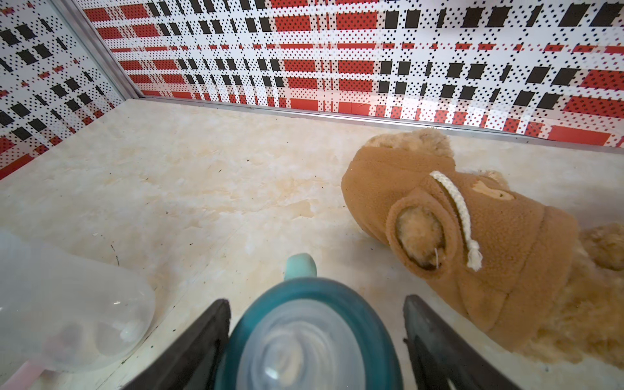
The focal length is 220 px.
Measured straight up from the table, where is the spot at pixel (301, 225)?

about 0 mm

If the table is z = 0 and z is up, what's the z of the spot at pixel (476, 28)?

about 121 mm

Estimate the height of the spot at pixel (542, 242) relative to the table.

about 101 mm

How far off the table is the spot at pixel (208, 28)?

about 131 mm

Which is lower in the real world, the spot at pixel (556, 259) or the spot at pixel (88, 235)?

the spot at pixel (88, 235)

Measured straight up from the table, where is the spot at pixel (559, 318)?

about 80 mm

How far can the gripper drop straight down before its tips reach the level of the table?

about 133 mm

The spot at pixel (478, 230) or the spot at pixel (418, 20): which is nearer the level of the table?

the spot at pixel (478, 230)

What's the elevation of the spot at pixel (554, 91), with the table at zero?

about 45 mm

